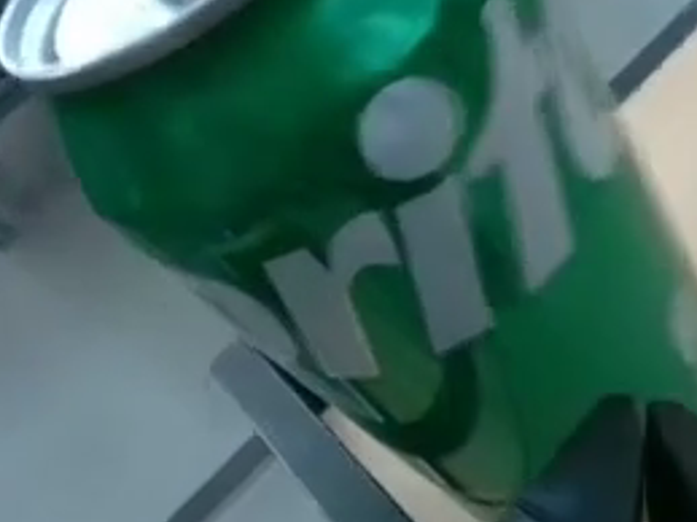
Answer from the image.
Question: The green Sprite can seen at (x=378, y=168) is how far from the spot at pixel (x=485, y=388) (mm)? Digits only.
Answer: 39

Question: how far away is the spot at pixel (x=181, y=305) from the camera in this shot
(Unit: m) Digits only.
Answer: 2.126

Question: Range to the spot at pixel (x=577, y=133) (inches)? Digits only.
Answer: 4.5

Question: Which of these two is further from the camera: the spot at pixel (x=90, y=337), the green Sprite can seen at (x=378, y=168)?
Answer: spot at pixel (x=90, y=337)

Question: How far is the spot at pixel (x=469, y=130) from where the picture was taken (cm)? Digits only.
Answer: 10.1

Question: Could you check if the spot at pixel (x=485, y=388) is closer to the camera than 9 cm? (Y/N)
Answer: N

